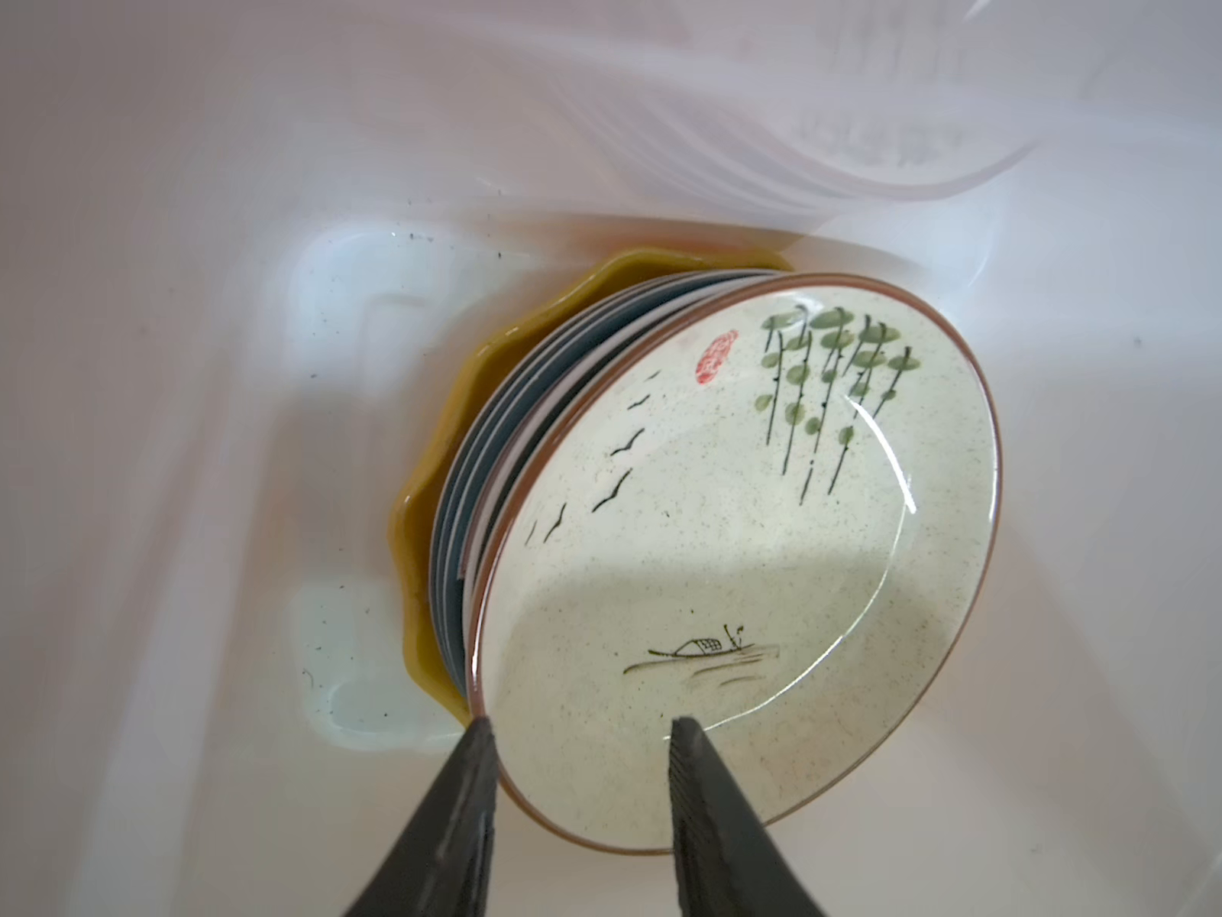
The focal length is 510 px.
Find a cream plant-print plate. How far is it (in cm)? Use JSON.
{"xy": [751, 578], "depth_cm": 17.5}
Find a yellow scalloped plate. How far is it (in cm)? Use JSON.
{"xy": [638, 265], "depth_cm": 14.5}
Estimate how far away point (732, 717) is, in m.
0.185
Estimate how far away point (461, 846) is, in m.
0.068
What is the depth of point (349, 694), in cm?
19.3
